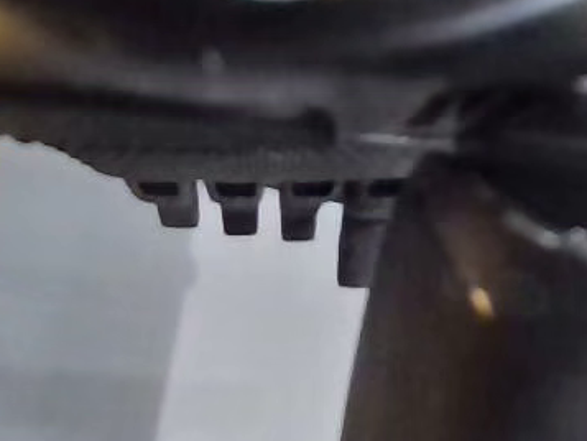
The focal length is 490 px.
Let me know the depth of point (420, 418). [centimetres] About 5.0 centimetres
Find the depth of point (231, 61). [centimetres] About 4.9 centimetres
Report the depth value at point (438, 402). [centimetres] About 4.8 centimetres
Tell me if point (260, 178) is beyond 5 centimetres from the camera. Yes
